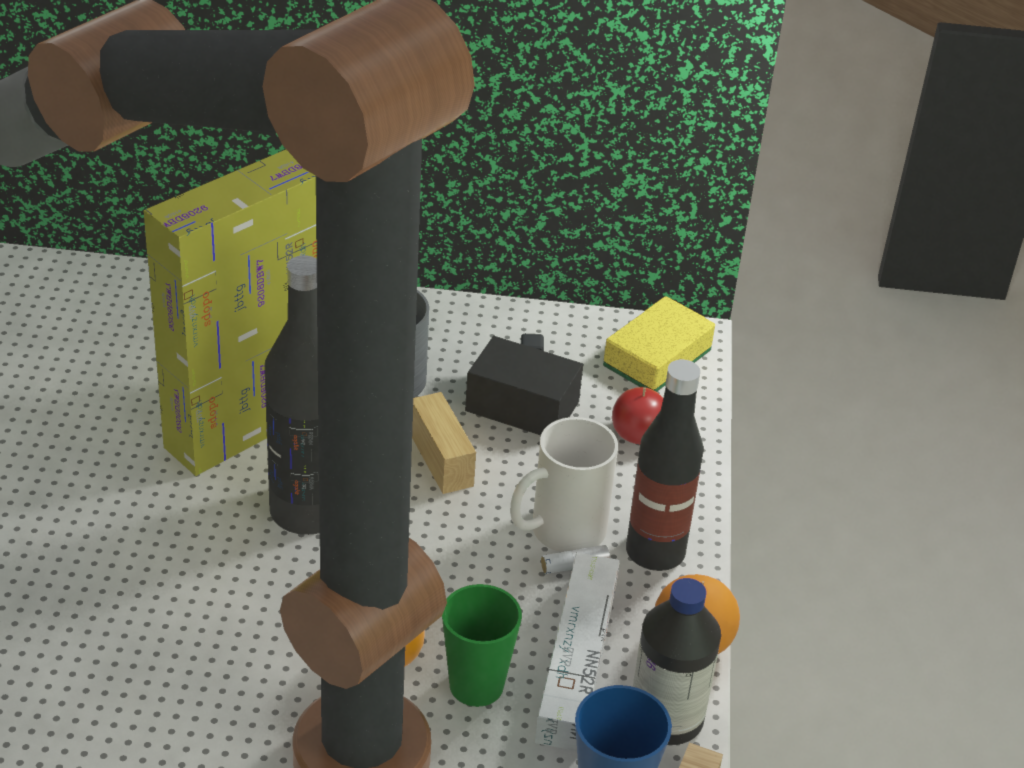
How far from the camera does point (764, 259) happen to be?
11.585ft

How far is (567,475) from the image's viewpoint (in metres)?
1.740

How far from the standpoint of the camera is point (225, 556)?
1.775 m

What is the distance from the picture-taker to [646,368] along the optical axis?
1.983 meters

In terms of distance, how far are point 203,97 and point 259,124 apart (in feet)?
0.189

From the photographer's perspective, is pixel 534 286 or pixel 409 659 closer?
pixel 409 659

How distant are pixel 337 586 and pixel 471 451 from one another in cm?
44.4

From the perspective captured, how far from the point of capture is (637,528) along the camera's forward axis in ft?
5.822

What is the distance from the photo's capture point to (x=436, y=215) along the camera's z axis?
86.39 inches

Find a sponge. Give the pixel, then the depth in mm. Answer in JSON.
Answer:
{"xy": [658, 343], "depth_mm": 2004}

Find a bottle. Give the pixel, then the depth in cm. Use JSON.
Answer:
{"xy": [667, 475], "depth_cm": 171.3}

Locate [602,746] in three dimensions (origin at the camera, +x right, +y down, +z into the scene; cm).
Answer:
(7.8, 31.4, 159.0)

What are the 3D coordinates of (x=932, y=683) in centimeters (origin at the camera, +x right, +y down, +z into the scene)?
(62.6, 44.6, 273.9)

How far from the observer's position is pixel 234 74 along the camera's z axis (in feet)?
4.021

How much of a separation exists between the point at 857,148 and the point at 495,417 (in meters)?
2.114

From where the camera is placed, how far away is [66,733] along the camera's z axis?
1602 millimetres

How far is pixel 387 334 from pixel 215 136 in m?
0.973

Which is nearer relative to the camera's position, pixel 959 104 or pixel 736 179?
pixel 736 179

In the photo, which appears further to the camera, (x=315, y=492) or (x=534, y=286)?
(x=534, y=286)
